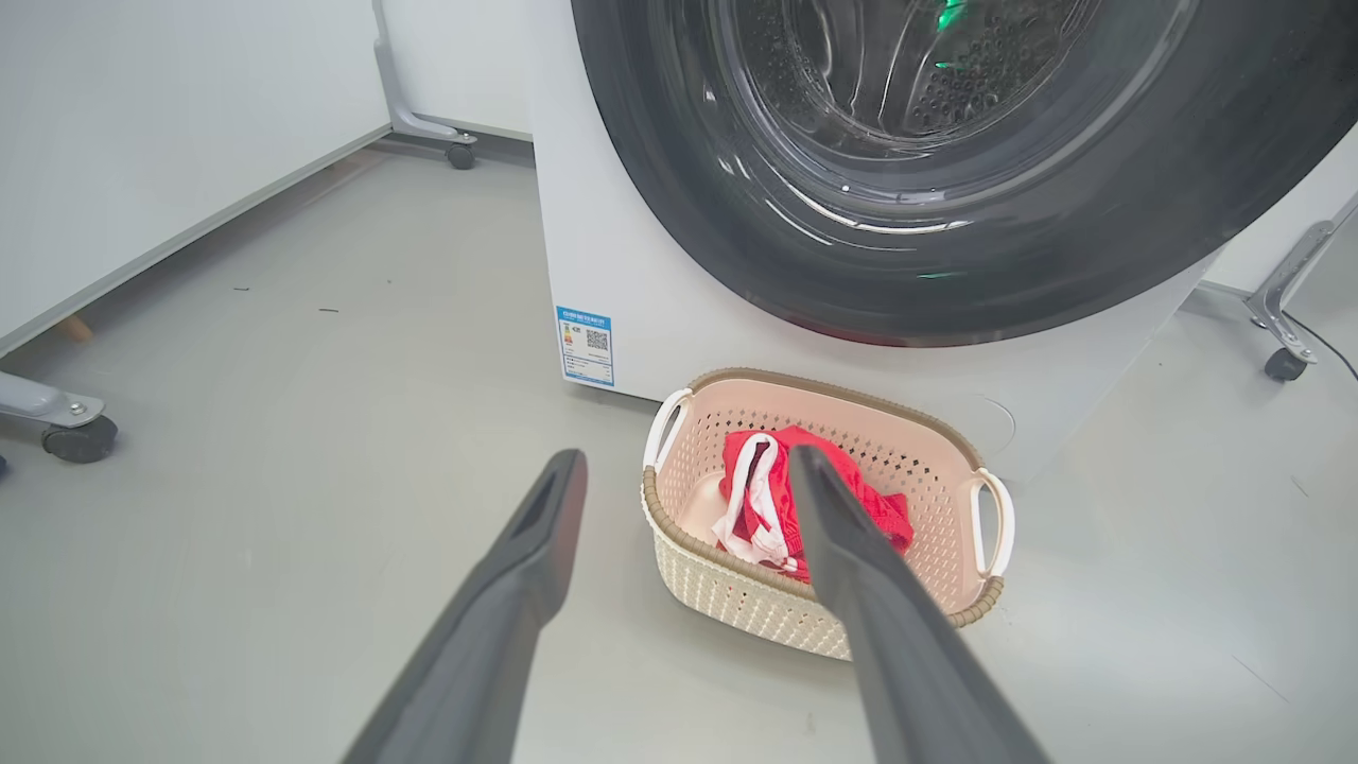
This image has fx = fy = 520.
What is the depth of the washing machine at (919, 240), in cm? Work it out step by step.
Real size ≈ 53.6 cm
Opposite edges: (545, 240), (1228, 240)
Size in pixels = 1228 - 545 = 683 px
Depth = focal length · real size / size in pixels = 520 · 53.6 / 683 = 40.8 cm
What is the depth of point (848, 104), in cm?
41.5
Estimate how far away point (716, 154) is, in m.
0.43
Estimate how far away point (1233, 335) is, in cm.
90.4
